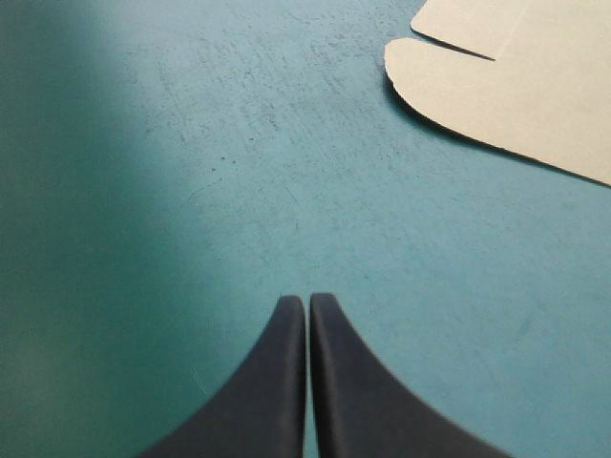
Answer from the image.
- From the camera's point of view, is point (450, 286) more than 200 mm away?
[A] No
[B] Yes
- [B] Yes
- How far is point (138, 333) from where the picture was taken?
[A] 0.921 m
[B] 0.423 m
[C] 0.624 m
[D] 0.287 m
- [D] 0.287 m
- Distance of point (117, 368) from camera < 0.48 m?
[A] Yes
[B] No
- [A] Yes
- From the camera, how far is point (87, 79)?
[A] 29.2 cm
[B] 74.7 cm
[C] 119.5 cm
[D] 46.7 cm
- [D] 46.7 cm
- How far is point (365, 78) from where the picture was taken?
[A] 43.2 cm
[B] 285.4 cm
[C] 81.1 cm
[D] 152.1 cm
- [A] 43.2 cm
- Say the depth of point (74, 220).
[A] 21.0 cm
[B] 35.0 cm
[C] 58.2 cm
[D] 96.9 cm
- [B] 35.0 cm
